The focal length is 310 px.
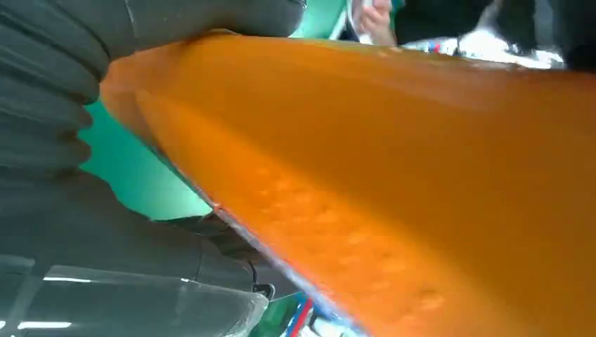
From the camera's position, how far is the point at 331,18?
0.528 meters

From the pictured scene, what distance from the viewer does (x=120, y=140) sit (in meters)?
0.347

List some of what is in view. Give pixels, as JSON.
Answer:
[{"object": "bottle", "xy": [393, 176]}]
